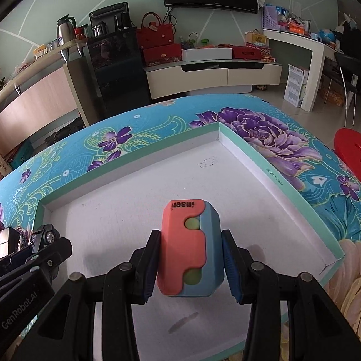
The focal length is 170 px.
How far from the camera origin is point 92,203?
0.665ft

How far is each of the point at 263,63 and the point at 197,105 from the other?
1448 mm

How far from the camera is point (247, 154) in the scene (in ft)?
0.65

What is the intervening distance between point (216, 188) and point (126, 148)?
163 millimetres

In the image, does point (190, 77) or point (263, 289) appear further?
point (190, 77)

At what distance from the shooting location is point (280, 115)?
29.5 centimetres

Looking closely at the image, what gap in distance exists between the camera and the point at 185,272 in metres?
0.09

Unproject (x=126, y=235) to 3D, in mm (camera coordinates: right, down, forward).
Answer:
(-58, 58, 167)

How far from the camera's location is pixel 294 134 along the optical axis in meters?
0.24

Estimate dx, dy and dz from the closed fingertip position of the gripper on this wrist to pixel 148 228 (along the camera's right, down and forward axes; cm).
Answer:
(-4.1, 0.5, 4.4)

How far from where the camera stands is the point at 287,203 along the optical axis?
0.15 m

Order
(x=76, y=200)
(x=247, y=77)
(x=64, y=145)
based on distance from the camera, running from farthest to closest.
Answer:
(x=247, y=77) > (x=64, y=145) > (x=76, y=200)

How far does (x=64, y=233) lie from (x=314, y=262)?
292 mm

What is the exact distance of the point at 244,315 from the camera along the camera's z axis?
0.10 metres

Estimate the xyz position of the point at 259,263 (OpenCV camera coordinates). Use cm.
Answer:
(4.1, 4.2, 7.3)

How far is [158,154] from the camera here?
227 mm

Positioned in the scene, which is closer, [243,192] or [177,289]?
[177,289]

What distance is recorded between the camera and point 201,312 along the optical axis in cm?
11.0

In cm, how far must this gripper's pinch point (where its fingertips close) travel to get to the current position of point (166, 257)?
3.5

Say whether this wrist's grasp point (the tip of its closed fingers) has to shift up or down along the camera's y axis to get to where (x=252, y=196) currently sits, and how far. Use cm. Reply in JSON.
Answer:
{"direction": "up", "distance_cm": 2.7}

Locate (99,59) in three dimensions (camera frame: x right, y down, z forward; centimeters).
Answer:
(-52.9, -79.0, 79.8)

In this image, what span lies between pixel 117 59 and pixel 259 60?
1.23 meters

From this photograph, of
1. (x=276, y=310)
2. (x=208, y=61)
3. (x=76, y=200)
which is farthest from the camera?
(x=208, y=61)

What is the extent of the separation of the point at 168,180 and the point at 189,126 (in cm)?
12.0

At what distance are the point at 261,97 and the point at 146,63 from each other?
1077 millimetres

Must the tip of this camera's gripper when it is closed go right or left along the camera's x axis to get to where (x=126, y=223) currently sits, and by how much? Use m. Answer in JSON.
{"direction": "left", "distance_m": 0.067}

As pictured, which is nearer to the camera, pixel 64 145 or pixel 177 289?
pixel 177 289
